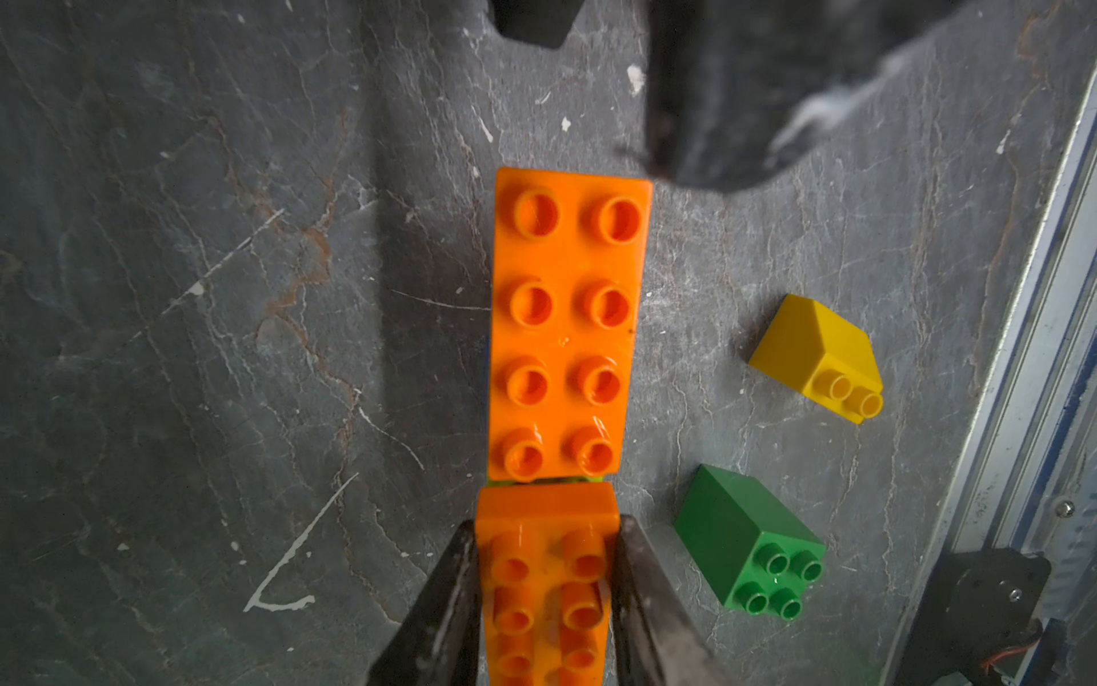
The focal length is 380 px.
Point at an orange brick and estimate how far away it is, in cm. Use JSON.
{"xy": [569, 220], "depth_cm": 7.2}
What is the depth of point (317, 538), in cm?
14.5
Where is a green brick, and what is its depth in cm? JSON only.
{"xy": [756, 551], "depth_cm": 13.5}
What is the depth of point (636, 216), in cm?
7.2
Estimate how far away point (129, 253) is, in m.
0.113
